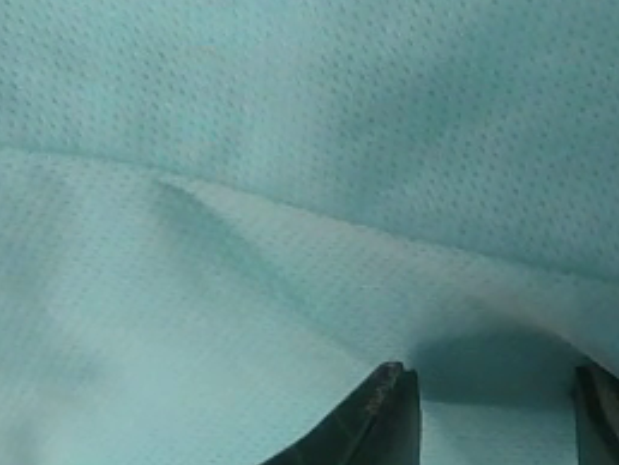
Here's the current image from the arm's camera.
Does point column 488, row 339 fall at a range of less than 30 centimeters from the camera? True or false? True
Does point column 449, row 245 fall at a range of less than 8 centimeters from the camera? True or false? False
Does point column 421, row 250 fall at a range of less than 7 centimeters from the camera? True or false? False
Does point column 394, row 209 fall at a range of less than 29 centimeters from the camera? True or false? True
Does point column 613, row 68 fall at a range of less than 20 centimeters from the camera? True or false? True
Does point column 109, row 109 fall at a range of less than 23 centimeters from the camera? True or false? True
